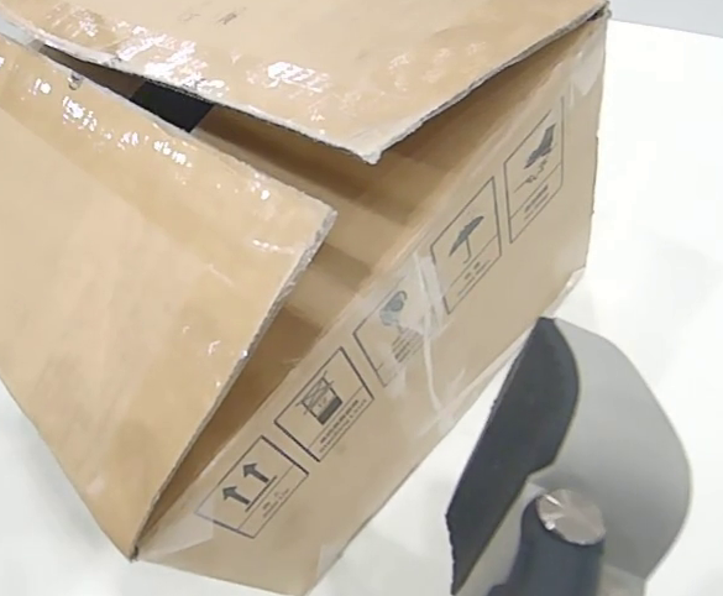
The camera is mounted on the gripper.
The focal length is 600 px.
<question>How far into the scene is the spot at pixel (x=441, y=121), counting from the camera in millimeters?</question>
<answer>222</answer>
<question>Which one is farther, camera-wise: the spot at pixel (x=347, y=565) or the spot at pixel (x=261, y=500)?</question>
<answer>spot at pixel (x=347, y=565)</answer>
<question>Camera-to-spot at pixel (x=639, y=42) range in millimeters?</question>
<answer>407</answer>
